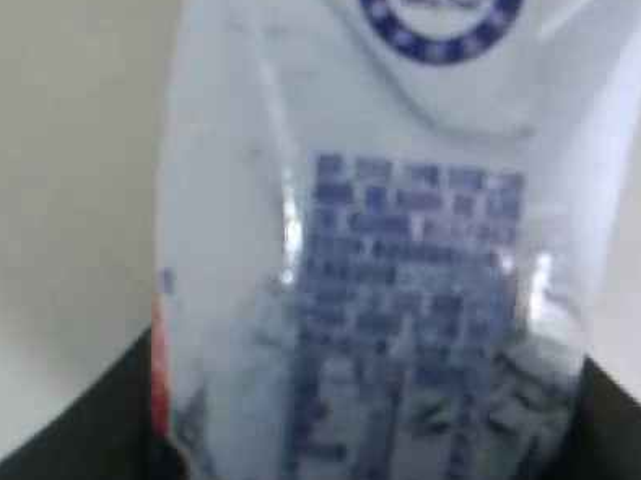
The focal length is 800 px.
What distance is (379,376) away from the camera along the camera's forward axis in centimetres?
8.0

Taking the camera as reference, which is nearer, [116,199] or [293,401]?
[293,401]

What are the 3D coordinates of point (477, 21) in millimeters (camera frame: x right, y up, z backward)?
(14, 20, -71)

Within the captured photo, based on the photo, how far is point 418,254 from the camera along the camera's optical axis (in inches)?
3.00

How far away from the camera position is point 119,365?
3.95 inches

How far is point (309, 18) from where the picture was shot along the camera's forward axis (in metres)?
0.071

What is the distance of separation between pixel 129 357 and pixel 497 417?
0.151 ft

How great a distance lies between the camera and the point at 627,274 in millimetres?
145

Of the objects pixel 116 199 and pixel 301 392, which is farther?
pixel 116 199

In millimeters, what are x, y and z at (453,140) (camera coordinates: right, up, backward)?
(12, 9, -73)

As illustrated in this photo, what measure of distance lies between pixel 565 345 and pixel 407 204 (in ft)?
0.072

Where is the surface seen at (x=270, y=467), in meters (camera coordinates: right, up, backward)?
(-0.005, -0.022, -0.083)

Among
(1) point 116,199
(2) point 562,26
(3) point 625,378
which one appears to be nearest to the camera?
(2) point 562,26

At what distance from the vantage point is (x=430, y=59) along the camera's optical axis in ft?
0.234

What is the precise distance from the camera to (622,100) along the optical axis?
0.074m

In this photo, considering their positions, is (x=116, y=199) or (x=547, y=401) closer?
(x=547, y=401)

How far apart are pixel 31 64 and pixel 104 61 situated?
0.010 metres

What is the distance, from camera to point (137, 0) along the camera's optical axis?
0.117 metres

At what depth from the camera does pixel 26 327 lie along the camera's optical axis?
0.134 m

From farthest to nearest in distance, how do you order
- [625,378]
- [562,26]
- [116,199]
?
[625,378] → [116,199] → [562,26]

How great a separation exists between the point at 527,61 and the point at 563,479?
0.046m
